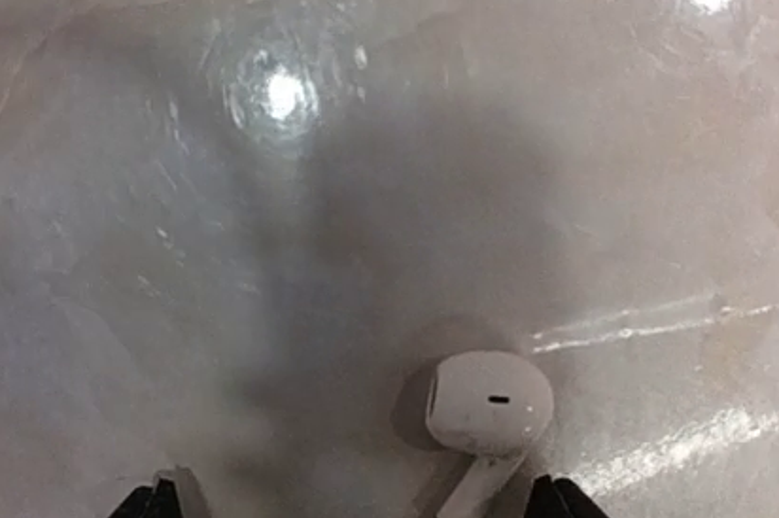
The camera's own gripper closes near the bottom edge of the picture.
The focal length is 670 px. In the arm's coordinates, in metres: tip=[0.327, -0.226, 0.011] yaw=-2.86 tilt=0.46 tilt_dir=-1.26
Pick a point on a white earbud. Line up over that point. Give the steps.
White earbud: at (490, 397)
Where the gripper would land: (352, 503)
Offset right in the image: about 0.020 m
Offset up in the image: about 0.019 m
Image right, in the arm's axes = (cos(yaw), sin(yaw)) = (cos(-2.86), sin(-2.86)) = (-0.961, -0.278)
Image up, in the arm's axes = (-sin(yaw), cos(yaw)) = (0.278, -0.961)
Move = offset right * image right + offset up * image up = 0.020 * (-0.961, -0.278) + 0.019 * (0.278, -0.961) = (-0.014, -0.024) m
Goal = tip + move = (0.327, -0.226) + (-0.014, -0.024) = (0.313, -0.250) m
Distance to move = sqrt((-0.014)^2 + (-0.024)^2) = 0.028 m
Lined up before moving (within 0.02 m)? 0.028 >= 0.02, so no
